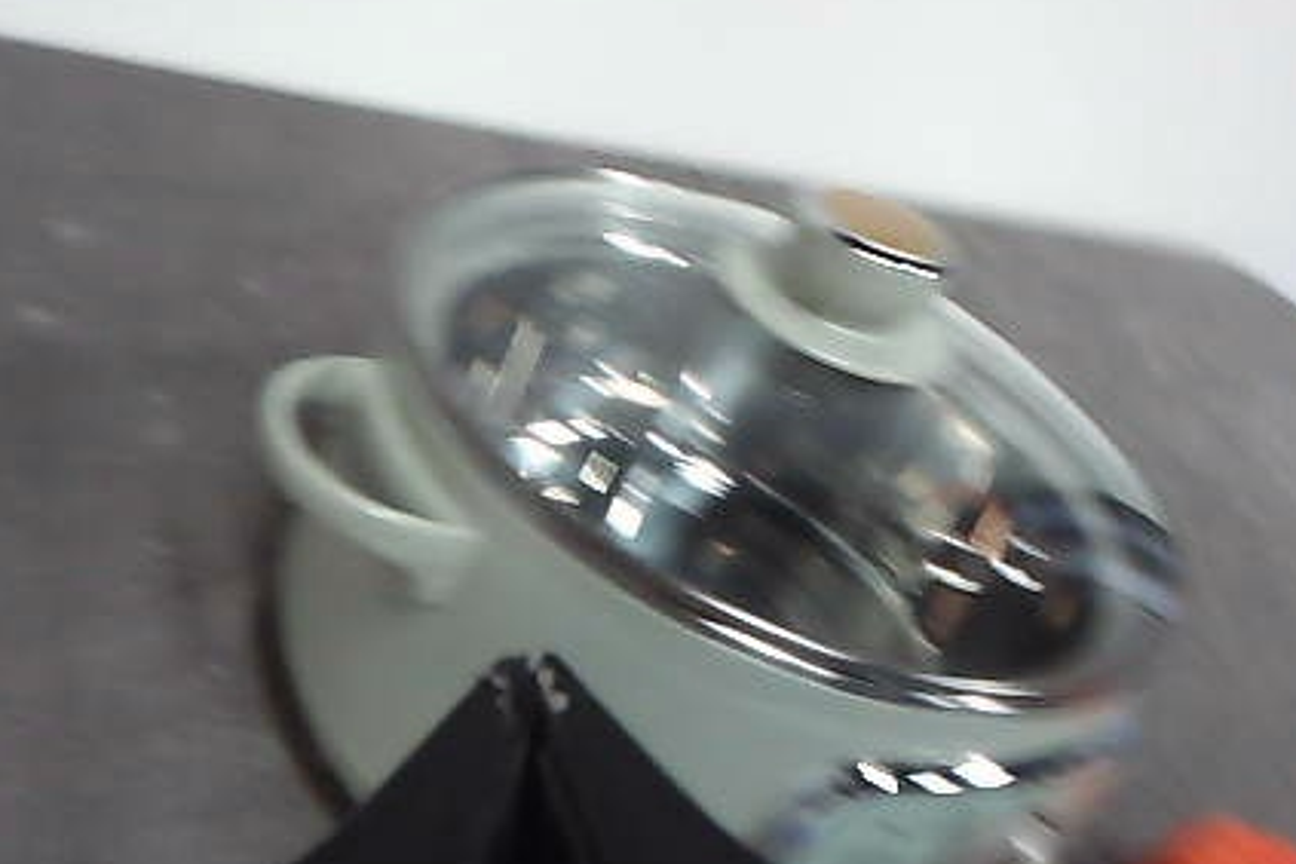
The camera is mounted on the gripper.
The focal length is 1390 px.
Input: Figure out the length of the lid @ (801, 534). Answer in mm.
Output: I make the lid @ (801, 534) about 239 mm.
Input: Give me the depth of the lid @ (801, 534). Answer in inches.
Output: The lid @ (801, 534) sits about 20.0 in away.
